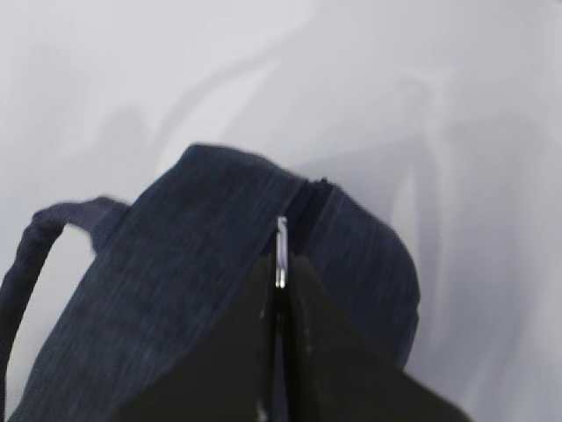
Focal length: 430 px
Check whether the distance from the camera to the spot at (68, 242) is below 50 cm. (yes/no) Yes.
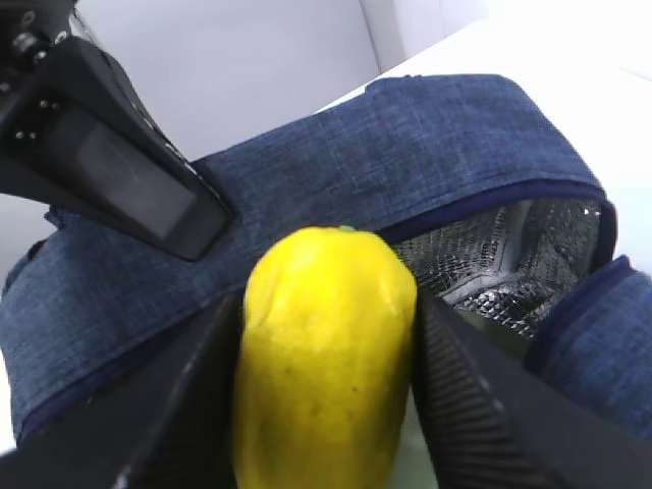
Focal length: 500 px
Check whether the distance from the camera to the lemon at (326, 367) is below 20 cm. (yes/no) Yes.
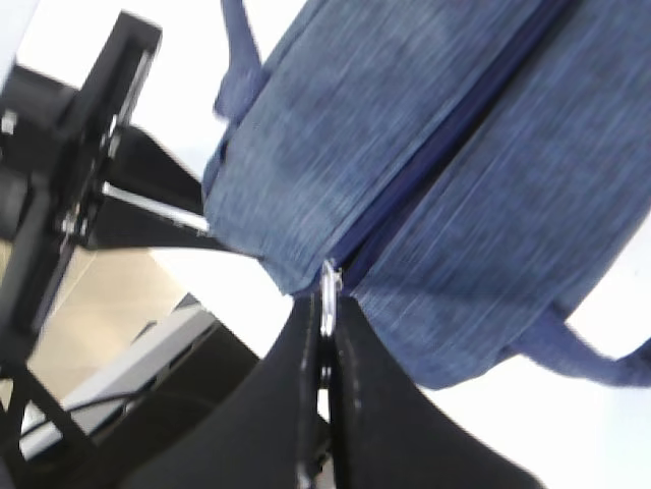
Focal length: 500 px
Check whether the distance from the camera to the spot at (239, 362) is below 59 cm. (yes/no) No.
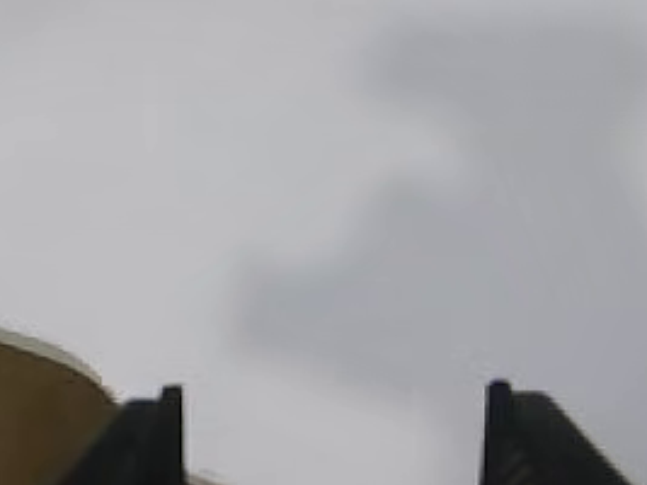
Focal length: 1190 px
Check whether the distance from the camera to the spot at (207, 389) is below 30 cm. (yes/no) No.
